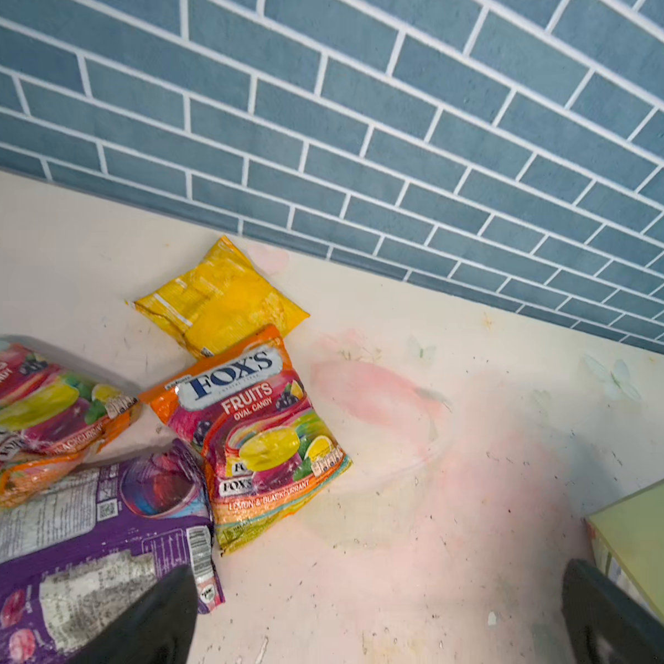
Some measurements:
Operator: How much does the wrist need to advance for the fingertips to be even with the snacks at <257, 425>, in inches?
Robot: 8.1 inches.
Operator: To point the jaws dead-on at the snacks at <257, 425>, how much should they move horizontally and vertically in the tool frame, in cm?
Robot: Left 10.1 centimetres, then down 10.1 centimetres.
